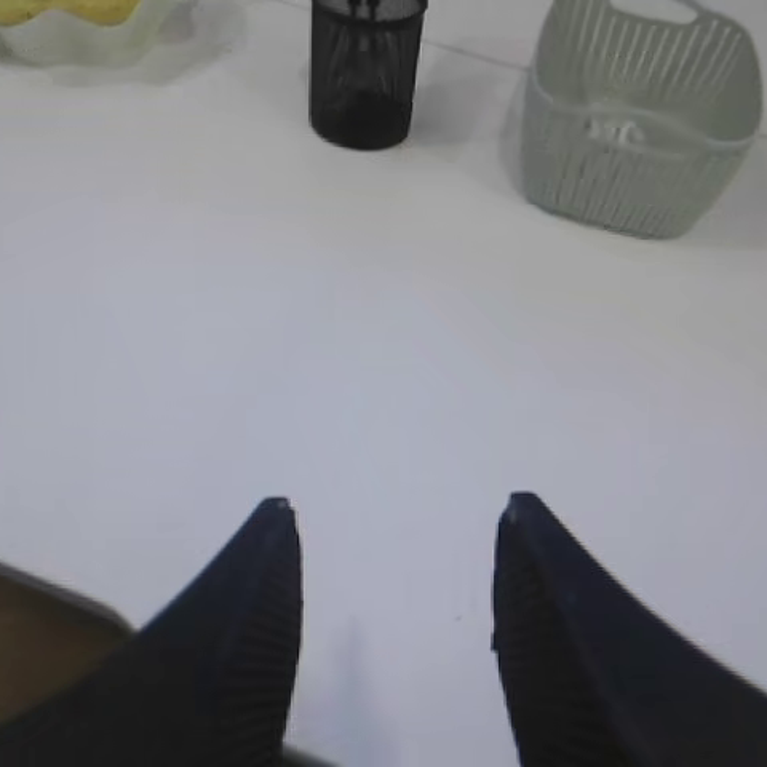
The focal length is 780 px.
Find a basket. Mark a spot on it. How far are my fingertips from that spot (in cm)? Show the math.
Where the fingertips would meet: at (394, 517), depth ≈ 12.1 cm
Basket: at (365, 40), depth ≈ 52.7 cm
Forward = object depth - fingertip depth = 52.7 - 12.1 = 40.6 cm
Right of the fingertips ≈ -2.4 cm
Down from the fingertips ≈ -23.5 cm
Total distance = √(forward² + right² + down²) = √(40.6² + (-2.4)² + (-23.5)²) = 47.0 cm
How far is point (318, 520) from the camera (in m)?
0.380
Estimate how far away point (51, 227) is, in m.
0.496
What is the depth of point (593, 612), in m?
0.084
